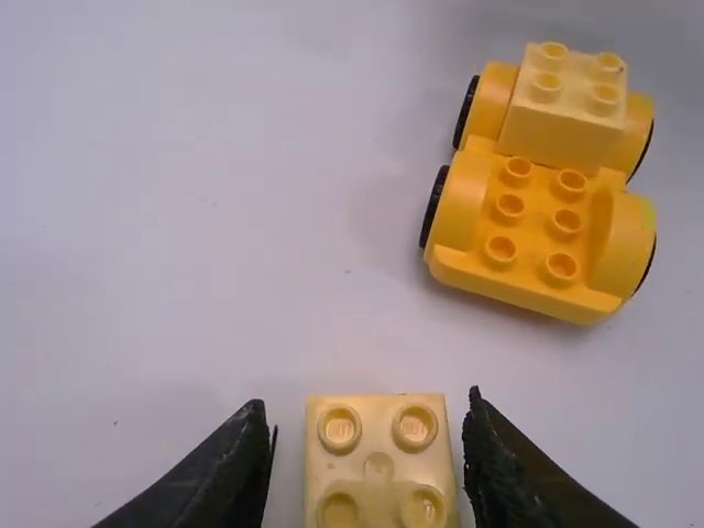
Q1. The light yellow block @ x=380, y=468 — depth? Roughly is fine.
A1. 3 in

Q2. What's the camera's distance to the surface at x=558, y=336? Roughly is fine.
A2. 5 in

Q3. What's the depth to the surface at x=432, y=477? Roughly is fine.
A3. 3 in

Q4. how far away is the surface at x=31, y=451 from the camera in this shot
Roughly is fine.
A4. 4 in

Q5. distance from camera to the surface at x=518, y=347? Roughly is fine.
A5. 5 in

Q6. Along the viewing direction, how far away is the surface at x=530, y=224? Roughly is fine.
A6. 5 in

